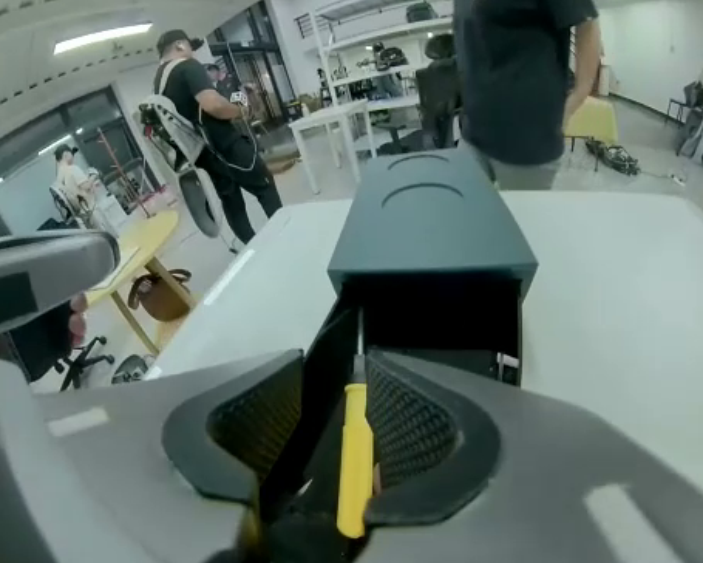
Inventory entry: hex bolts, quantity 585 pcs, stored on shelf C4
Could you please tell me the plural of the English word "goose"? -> Geese
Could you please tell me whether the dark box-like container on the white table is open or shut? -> Open
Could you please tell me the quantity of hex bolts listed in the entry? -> 585 pcs
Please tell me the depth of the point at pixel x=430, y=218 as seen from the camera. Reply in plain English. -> The camera is 0.193 m from the point at pixel x=430, y=218.
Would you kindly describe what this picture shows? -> A gripper with two dark textured fingers holds a yellow-handled tool at an open grey-green container on a white table, with several people and some furniture in the room behind.
